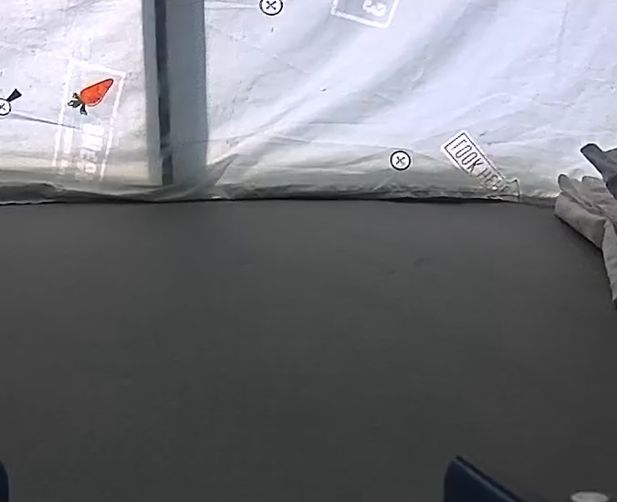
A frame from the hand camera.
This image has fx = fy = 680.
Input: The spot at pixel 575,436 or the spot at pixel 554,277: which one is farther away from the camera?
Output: The spot at pixel 554,277
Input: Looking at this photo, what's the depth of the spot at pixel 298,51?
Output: ~0.879 metres
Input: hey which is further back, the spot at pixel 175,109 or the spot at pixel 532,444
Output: The spot at pixel 175,109
